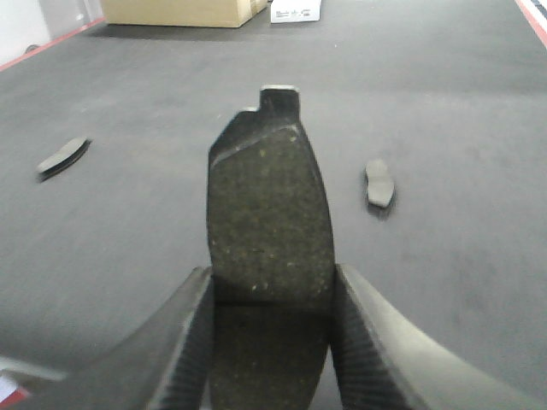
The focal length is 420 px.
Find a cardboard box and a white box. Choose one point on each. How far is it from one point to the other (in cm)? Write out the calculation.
Cardboard box: at (197, 16), depth: about 124.4 cm
White box: at (289, 13), depth: about 122.7 cm
Difference in the image plane: about 27.1 cm
Depth difference = 124.4 - 122.7 = 1.7 cm
Distance = sqrt(difference in the image plane^2 + depth difference^2) = sqrt(27.1^2 + 1.7^2) = 27.2 cm
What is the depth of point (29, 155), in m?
0.71
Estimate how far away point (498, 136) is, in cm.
64.1
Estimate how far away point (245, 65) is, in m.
0.98
